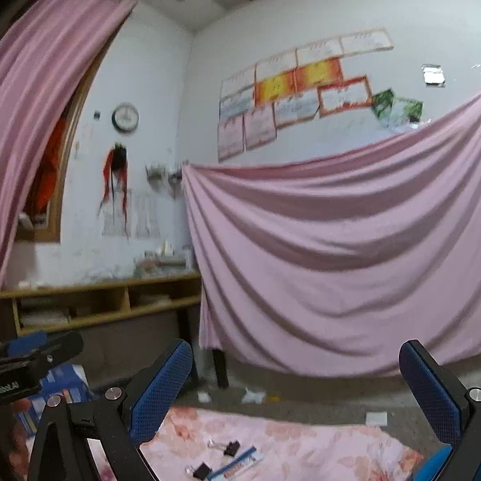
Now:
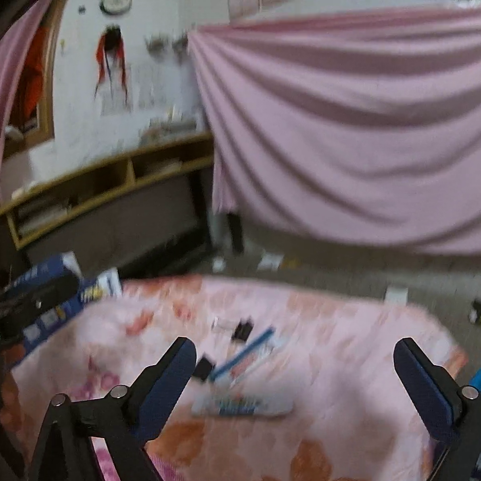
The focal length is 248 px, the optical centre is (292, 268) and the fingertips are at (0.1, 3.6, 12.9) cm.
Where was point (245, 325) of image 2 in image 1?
[234, 445]
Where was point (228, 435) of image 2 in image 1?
out of view
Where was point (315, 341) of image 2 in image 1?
[286, 454]
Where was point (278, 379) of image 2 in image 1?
[259, 479]
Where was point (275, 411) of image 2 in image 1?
out of view
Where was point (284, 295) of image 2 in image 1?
[262, 425]
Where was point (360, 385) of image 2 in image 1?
[319, 479]
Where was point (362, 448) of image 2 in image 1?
out of view
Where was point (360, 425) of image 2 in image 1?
out of view
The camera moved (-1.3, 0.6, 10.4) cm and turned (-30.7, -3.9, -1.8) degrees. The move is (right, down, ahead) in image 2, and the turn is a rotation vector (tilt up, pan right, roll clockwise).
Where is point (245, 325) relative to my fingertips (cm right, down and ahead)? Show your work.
Same point in image 1: (234, 445)
Lens distortion: too large to triangulate
Estimated depth ≈ 25.0 cm
Right of the camera ≈ -4.8 cm
Down from the camera ≈ 5.9 cm
From the fingertips = (right, down, depth) - fingertips = (-4.8, 5.9, 25.0) - (0.1, 3.6, 12.9) = (-4.9, 2.3, 12.1) cm
Would closing now pinch that exact spot? no
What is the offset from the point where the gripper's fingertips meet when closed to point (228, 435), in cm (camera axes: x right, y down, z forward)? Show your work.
Same point in image 1: out of view, so can't triangulate
Estimated depth ≈ 14.5 cm
Right of the camera ≈ -4.5 cm
Down from the camera ≈ 12.0 cm
From the fingertips = (right, down, depth) - fingertips = (-4.5, 12.0, 14.5) - (0.1, 3.6, 12.9) = (-4.6, 8.4, 1.6) cm
Would closing now pinch that exact spot? no
